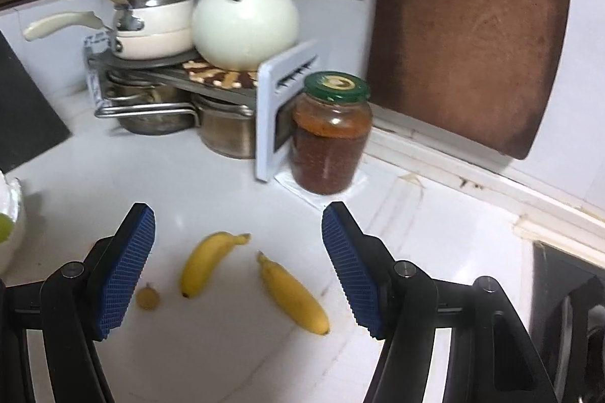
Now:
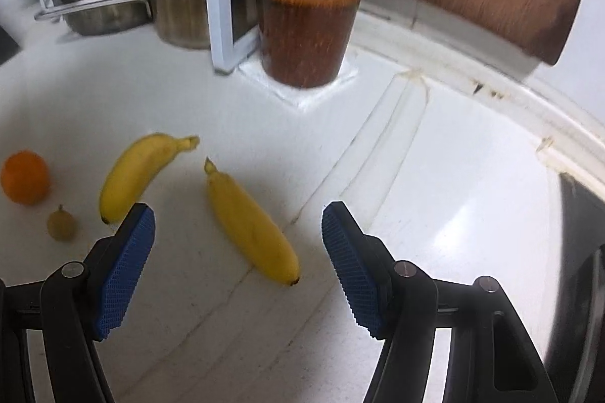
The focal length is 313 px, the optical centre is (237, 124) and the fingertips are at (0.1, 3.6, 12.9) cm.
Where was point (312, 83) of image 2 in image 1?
[332, 190]
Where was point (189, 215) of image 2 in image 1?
[246, 292]
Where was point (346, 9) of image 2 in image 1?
[361, 137]
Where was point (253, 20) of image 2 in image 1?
[285, 136]
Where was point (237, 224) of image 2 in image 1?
[287, 296]
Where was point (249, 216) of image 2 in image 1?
[293, 289]
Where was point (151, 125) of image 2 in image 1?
[213, 225]
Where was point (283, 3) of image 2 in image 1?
[315, 135]
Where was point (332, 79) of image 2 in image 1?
[348, 186]
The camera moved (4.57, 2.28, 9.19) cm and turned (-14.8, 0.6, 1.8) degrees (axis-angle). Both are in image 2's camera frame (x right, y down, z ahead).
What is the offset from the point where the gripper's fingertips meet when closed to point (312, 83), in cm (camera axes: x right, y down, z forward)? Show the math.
In image 1: (332, 190)
Lens distortion: too large to triangulate
Depth ~ 31.1 cm
Right of the camera ~ 7.6 cm
Down from the camera ~ -4.3 cm
Offset = (right, down, depth) - fingertips = (7.6, -4.3, 31.1) - (0.1, 3.6, 12.9) = (7.5, -7.9, 18.2) cm
Would closing now pinch that exact spot? no
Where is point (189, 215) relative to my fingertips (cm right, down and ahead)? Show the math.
In image 1: (246, 292)
Lens distortion: too large to triangulate
Depth ~ 21.9 cm
Right of the camera ~ -3.5 cm
Down from the camera ~ 6.6 cm
Offset = (right, down, depth) - fingertips = (-3.5, 6.6, 21.9) - (0.1, 3.6, 12.9) = (-3.6, 3.0, 9.0) cm
Would closing now pinch that exact spot? no
